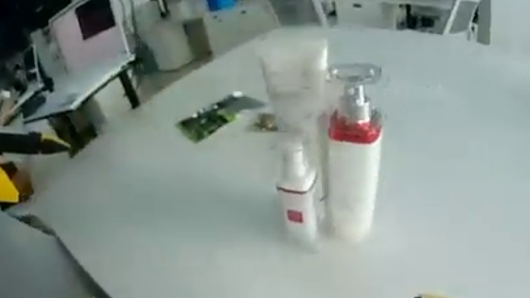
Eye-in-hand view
Query: How wide must the gripper open to fit around the white bottle seen at [299, 181]?
Result: 3.1 cm
Query: Where along the depth axis is the white bottle seen at [299, 181], counting from the camera?
Result: 21.0 cm
